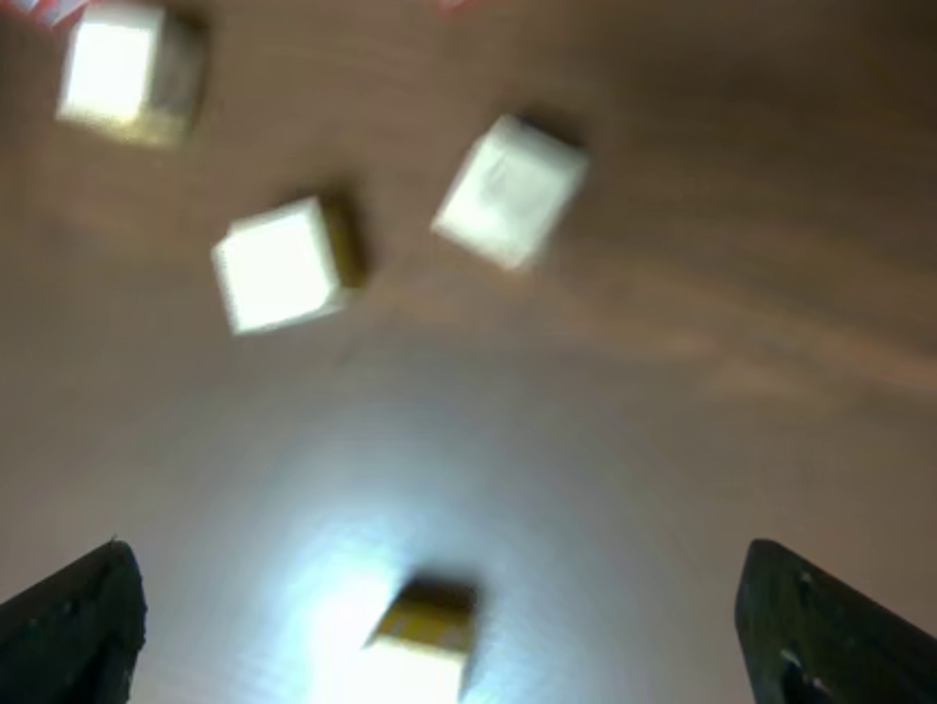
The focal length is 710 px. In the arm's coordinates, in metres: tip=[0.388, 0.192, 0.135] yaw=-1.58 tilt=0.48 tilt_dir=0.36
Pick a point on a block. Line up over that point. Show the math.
Block: at (515, 186)
Going straight down, the gripper lands at: (508, 457)
Offset right in the picture ≈ 0.003 m
Offset up in the picture ≈ 0.083 m
Picture right, in the arm's axes = (cos(yaw), sin(yaw)) = (cos(-1.58), sin(-1.58)) = (-0.009, -1.000)
Picture up, in the arm's axes = (-sin(yaw), cos(yaw)) = (1.000, -0.009)
Move = offset right × picture right + offset up × picture up = 0.003 × (-0.009, -1.000) + 0.083 × (1.000, -0.009) = (0.083, -0.004) m
Goal = tip + move = (0.388, 0.192) + (0.083, -0.004) = (0.471, 0.188) m
Distance to move = √(0.083² + (-0.004)²) = 0.083 m
Lined up before the move (within 0.02 m)? 0.083 ≥ 0.02, so no
